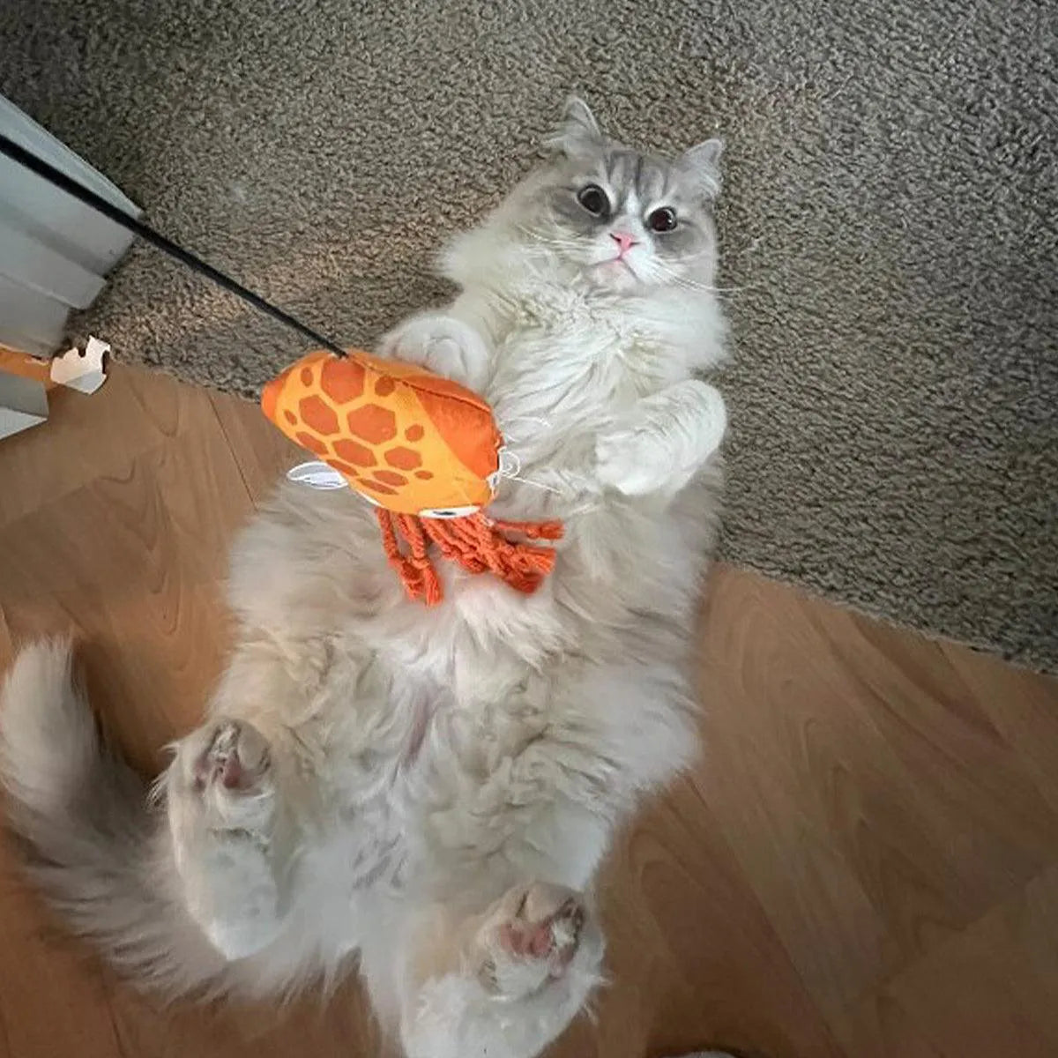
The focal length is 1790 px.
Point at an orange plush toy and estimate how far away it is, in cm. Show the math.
Position in the image: (412, 464)
Edge pixels: (301, 358), (539, 584)
Size in pixels = √((539 − 301)² + (584 − 358)²) = 328 px
Physical size ≈ 17.0 cm
Depth = focal length × physical size / size in pixels = 1790 × 17.0 / 328 = 92.8 cm
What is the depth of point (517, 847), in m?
1.059
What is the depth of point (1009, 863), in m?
1.176
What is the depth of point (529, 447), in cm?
113.8
